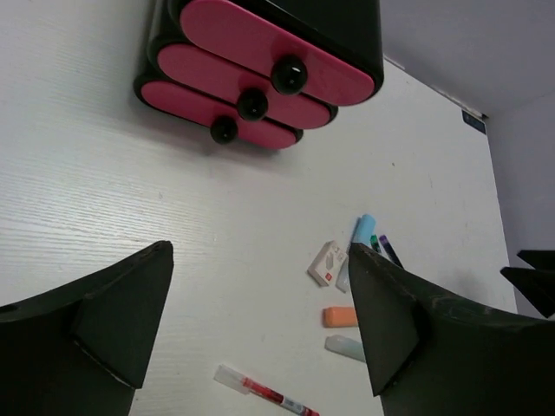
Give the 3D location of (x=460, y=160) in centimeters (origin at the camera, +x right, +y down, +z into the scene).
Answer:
(40.9, -10.9, 73.0)

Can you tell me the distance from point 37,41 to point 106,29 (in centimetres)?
6.8

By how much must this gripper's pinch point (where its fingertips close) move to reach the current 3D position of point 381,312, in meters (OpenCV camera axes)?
(0.040, 0.015, -0.044)

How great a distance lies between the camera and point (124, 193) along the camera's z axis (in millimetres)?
334

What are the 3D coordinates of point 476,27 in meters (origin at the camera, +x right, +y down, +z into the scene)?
(0.370, -0.331, 0.606)

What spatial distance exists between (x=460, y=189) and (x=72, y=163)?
69.3 centimetres

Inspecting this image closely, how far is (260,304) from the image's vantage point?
0.39 m

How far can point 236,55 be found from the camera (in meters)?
0.27

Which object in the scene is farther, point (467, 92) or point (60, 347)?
point (467, 92)

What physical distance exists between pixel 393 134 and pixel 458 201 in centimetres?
21.4

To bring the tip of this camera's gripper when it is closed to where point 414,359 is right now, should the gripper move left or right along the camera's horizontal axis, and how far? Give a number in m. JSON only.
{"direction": "right", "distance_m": 0.040}

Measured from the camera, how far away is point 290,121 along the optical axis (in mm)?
365

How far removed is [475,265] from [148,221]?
62.9 centimetres

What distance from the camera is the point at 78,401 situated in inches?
3.20

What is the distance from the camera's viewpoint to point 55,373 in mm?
71

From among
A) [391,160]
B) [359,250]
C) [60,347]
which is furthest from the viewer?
[391,160]

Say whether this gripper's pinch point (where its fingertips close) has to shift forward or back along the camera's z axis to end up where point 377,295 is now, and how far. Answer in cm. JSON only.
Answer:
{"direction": "back", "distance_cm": 4.1}

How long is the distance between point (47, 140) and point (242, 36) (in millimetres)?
202

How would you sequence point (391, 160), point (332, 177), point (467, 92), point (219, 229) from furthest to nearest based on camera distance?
point (467, 92)
point (391, 160)
point (332, 177)
point (219, 229)

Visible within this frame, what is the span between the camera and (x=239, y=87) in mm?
309

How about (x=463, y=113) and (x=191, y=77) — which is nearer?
(x=191, y=77)

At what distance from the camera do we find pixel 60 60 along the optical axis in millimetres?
329

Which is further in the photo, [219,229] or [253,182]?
[253,182]

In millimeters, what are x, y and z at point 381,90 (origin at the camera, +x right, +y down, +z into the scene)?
(204, -221, 621)

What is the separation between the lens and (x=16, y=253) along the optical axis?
0.28 metres

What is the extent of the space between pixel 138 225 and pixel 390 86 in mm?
534

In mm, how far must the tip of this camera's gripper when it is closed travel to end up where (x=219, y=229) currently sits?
238
